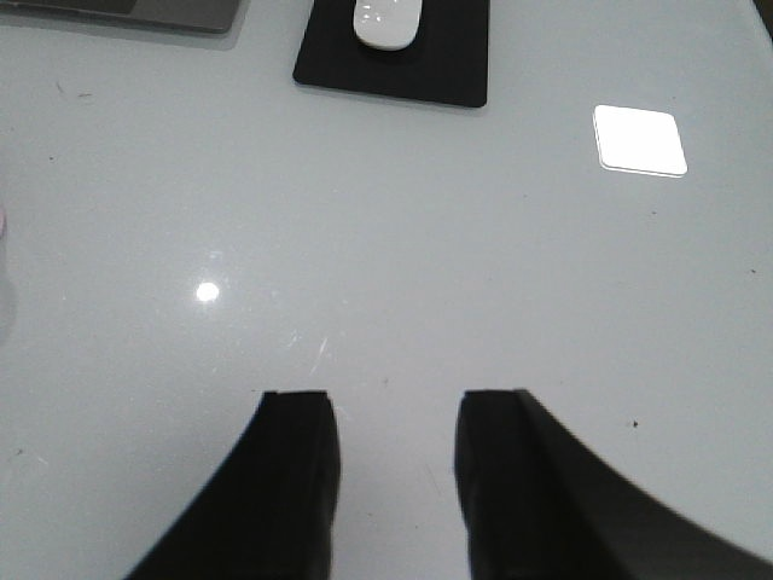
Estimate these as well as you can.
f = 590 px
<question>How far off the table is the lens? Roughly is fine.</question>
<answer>The camera is at 0.33m.</answer>
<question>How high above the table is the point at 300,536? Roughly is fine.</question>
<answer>It's 0.25m up.</answer>
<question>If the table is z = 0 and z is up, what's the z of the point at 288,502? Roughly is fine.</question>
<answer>Its height is 0.25m.</answer>
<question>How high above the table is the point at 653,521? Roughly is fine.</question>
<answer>It's 0.26m up.</answer>
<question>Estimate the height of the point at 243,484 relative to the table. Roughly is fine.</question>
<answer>Its height is 0.25m.</answer>
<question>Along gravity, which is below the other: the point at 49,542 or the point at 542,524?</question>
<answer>It's the point at 49,542.</answer>
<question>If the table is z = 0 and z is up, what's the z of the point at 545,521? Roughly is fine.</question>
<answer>It's 0.25m up.</answer>
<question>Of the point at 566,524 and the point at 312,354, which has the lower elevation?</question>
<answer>The point at 312,354 is lower.</answer>
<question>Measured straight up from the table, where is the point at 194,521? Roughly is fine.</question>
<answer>It's 0.25m up.</answer>
